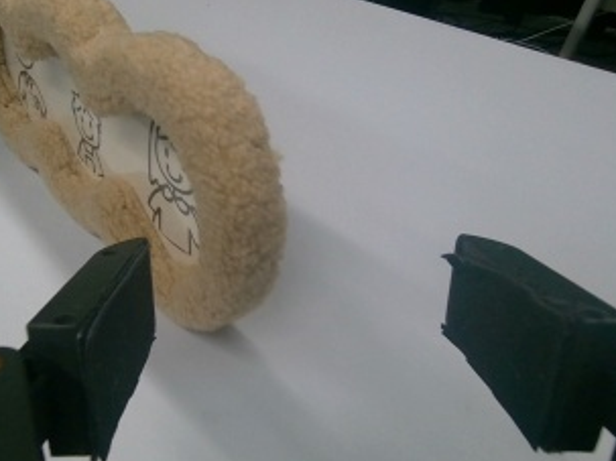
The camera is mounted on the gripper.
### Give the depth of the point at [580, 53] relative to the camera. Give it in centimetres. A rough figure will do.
177

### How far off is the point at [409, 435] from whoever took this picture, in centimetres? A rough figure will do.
19

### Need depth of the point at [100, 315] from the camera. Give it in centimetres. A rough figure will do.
7

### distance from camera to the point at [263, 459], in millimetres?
183

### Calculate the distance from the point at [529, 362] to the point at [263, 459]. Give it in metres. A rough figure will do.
0.14

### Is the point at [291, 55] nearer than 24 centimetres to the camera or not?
no

